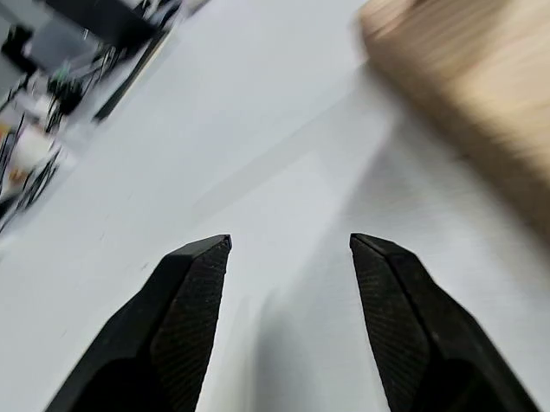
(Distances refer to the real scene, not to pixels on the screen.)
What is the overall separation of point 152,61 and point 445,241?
55.1 centimetres

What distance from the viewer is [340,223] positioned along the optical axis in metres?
0.11

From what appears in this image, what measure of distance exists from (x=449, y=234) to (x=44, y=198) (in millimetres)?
533

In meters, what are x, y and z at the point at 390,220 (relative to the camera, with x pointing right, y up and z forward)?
(0.046, -0.006, 0.103)

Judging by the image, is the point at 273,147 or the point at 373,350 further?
the point at 273,147

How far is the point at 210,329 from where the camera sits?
79mm

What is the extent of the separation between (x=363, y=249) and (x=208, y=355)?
0.203 ft

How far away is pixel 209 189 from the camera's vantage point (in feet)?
0.60

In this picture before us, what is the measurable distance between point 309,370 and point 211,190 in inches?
5.08

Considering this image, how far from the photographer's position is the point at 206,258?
0.08m

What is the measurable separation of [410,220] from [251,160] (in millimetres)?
107

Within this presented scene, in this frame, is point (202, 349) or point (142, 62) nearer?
point (202, 349)

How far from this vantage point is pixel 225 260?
0.324 feet

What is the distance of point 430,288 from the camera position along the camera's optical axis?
0.06m

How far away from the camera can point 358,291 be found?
3.58 inches

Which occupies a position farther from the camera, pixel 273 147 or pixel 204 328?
pixel 273 147

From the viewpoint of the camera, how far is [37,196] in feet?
1.51

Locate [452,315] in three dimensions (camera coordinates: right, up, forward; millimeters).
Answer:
(39, -24, 55)

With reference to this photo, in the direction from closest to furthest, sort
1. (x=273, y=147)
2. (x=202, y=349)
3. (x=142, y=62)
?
(x=202, y=349), (x=273, y=147), (x=142, y=62)

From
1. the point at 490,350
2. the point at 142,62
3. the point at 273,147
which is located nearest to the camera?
the point at 490,350

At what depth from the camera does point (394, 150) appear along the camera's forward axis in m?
0.12

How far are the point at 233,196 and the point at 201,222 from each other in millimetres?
27

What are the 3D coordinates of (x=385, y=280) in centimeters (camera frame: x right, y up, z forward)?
(3.0, -2.0, 6.9)
